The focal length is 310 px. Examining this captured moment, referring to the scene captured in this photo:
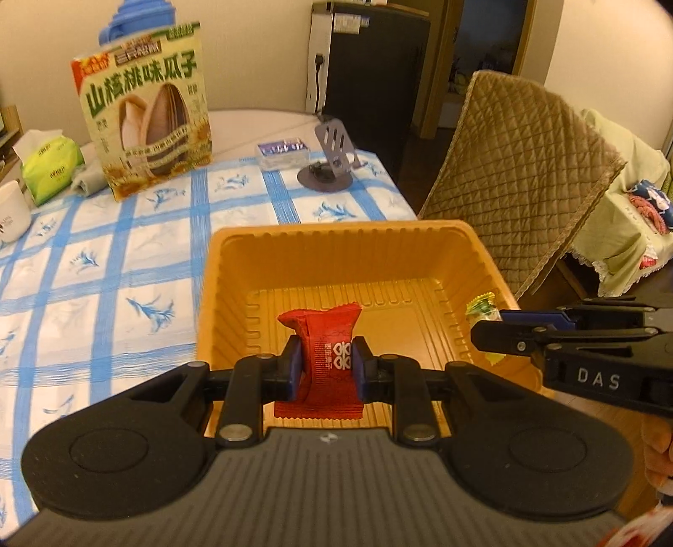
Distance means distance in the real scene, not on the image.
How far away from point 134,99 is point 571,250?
197.1 centimetres

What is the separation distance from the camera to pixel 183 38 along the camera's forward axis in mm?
322

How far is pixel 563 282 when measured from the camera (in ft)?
4.750

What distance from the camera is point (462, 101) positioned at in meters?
2.610

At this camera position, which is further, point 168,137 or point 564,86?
point 564,86

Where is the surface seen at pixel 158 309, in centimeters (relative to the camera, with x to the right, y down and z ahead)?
(-17.9, 4.6, 29.6)

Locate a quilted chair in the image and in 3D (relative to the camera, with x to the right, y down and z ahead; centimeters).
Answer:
[517,168], at (43.7, -22.4, 60.3)

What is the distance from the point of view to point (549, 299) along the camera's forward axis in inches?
53.36

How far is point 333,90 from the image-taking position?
2.579ft

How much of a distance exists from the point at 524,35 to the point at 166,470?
2101 mm

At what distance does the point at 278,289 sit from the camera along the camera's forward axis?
327 millimetres

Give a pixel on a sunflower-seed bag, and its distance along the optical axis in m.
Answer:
[147,118], 0.371 m

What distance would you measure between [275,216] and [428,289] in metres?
0.218

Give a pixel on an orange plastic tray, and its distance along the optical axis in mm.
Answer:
(349, 240), 311 mm

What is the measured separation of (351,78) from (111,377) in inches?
34.40

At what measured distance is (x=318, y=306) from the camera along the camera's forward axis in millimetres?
318

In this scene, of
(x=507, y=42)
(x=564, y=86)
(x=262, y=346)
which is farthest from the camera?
(x=507, y=42)

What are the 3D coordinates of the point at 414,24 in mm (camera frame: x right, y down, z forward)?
(248, -693, 678)

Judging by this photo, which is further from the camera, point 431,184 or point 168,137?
point 431,184

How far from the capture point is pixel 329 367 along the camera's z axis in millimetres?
139

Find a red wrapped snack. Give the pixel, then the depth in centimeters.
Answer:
(326,337), 14.6 centimeters

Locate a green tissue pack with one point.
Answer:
(49, 164)
